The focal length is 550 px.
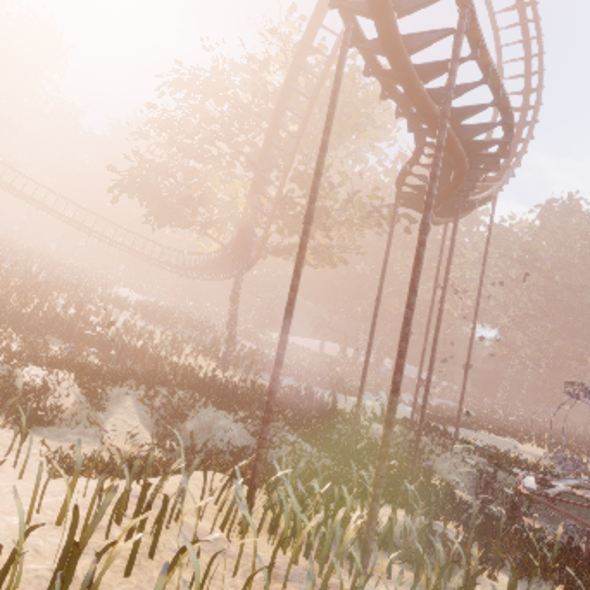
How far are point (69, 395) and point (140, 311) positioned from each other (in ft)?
82.7

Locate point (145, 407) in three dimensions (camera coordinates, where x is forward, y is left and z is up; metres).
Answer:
(16.50, 4.53, -3.36)

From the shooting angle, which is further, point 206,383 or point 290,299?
point 206,383

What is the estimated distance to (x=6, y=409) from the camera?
12446mm

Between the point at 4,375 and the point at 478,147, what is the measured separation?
13076 mm

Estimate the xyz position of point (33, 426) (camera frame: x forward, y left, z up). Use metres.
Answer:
(12.75, 6.18, -3.09)

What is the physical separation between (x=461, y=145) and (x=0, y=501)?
37.6ft

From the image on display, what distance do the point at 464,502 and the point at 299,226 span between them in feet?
53.8

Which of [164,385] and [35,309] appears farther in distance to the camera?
[35,309]

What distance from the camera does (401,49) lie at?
375 inches

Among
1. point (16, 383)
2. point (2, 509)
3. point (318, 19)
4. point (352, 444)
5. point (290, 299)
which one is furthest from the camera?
point (318, 19)

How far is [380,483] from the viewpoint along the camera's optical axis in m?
8.62

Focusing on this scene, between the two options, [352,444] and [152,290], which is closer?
[352,444]

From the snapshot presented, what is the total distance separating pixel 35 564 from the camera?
5.87m

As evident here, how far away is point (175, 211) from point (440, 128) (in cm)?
2292

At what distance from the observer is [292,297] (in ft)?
32.3

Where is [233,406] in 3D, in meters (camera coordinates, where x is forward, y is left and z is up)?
(17.99, 2.04, -3.57)

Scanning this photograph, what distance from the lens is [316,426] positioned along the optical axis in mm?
20231

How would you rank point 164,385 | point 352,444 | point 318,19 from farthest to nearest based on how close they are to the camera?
point 318,19 → point 352,444 → point 164,385

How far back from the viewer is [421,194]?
677 inches

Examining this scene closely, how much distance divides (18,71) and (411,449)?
77205mm

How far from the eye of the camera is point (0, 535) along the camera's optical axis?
6.23m

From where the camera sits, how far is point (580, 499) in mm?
21088
